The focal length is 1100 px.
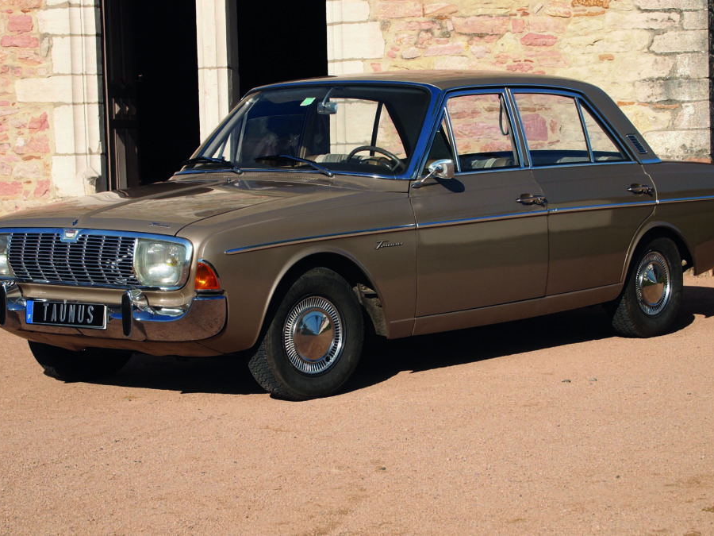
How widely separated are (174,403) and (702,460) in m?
2.51

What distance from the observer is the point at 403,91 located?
6.14 meters

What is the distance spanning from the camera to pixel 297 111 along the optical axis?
20.7 ft

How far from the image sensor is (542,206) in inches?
245

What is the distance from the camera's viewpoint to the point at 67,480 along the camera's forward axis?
4.15m

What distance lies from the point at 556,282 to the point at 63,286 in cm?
278

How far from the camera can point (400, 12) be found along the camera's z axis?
10.7m

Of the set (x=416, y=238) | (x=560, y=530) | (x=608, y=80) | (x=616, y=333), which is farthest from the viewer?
(x=608, y=80)

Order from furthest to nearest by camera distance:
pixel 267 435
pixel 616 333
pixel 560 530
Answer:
pixel 616 333, pixel 267 435, pixel 560 530

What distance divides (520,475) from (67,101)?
830cm

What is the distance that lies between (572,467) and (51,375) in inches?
124

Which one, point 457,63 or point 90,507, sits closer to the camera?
point 90,507

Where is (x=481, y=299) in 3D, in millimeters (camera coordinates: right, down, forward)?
(680, 173, 5999)

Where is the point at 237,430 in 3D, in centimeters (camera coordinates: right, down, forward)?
(-52, 71, 482)

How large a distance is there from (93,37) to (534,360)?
6742 millimetres

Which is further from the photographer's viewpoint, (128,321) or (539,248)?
(539,248)

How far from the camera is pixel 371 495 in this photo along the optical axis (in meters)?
3.91

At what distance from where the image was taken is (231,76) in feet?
35.7

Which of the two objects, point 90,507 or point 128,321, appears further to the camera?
point 128,321

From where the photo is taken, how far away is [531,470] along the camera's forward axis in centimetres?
418

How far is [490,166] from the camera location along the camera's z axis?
20.6 feet

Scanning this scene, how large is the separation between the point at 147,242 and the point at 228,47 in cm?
618

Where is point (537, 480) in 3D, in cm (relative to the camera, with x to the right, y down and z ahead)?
(66, 78, 406)
